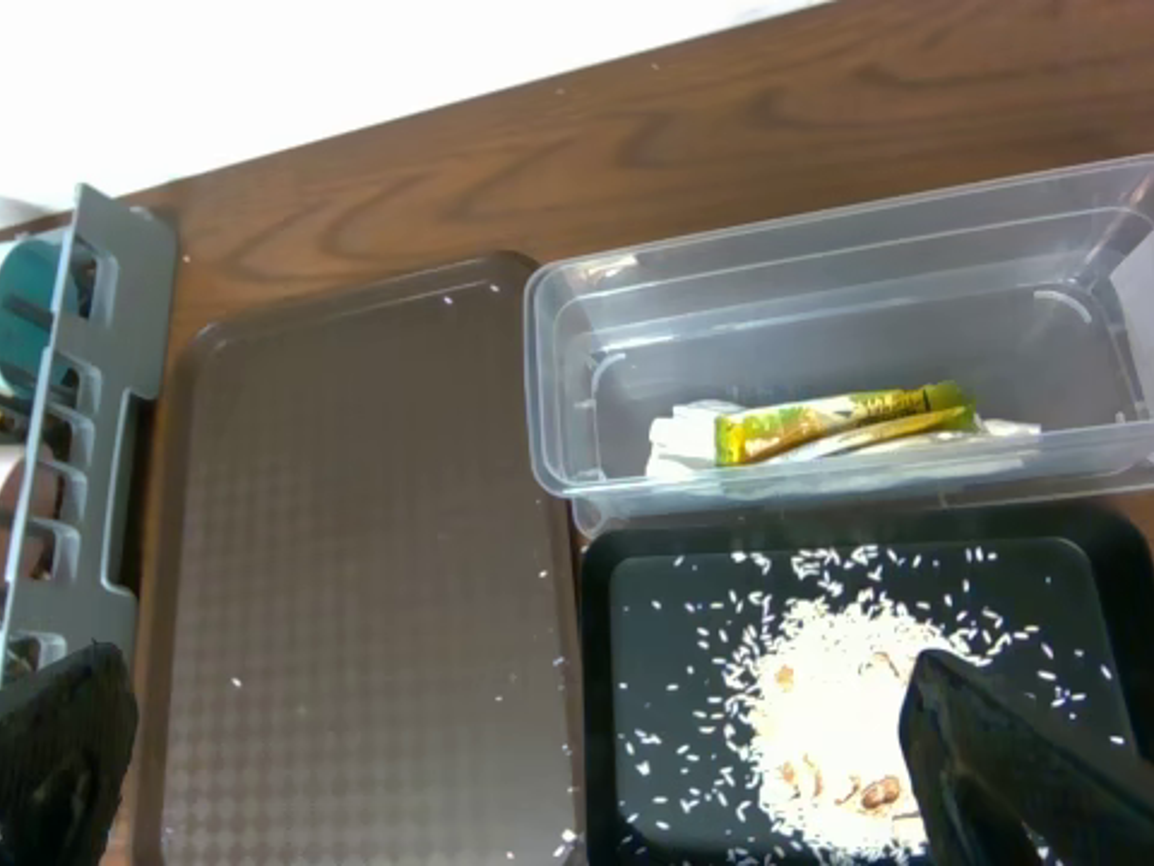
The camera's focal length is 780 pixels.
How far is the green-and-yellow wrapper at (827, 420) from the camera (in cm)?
40.2
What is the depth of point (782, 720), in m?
0.41
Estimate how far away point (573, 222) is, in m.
0.56
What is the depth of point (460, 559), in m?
0.49
